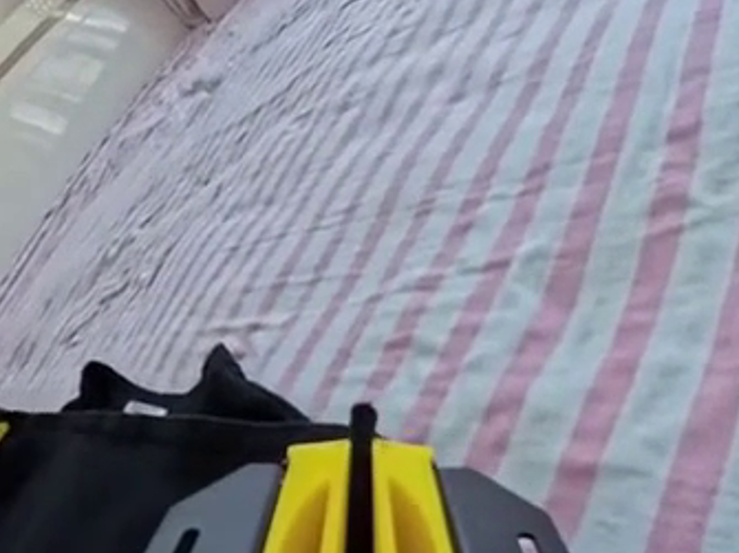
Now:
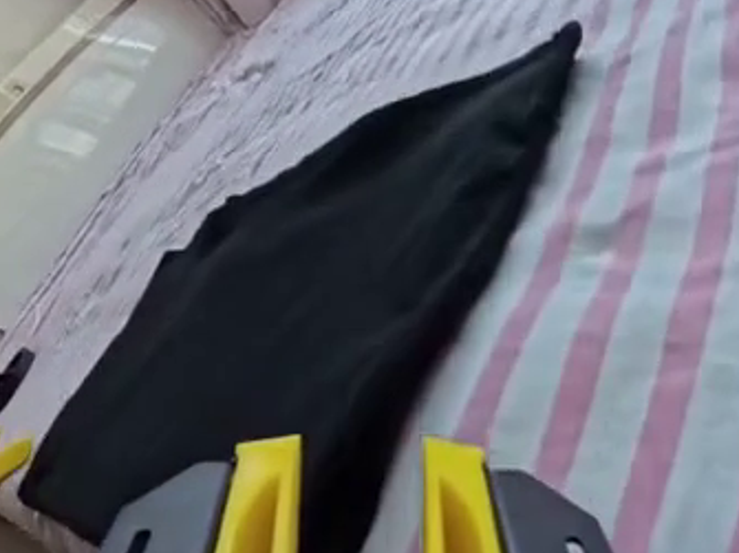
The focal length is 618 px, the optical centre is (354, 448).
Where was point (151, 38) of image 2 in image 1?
[113, 22]
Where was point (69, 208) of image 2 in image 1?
[12, 227]
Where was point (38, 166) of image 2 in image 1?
out of view
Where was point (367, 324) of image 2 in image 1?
out of view
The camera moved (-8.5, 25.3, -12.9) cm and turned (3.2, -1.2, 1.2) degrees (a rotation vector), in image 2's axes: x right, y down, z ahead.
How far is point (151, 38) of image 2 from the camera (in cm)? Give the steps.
Match in image 1: (113, 22)
Lens distortion: too large to triangulate
Depth by eye ≈ 212.2 cm
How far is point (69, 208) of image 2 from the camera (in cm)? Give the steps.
Match in image 1: (12, 227)
Lens distortion: too large to triangulate
Depth by eye ≈ 197.9 cm
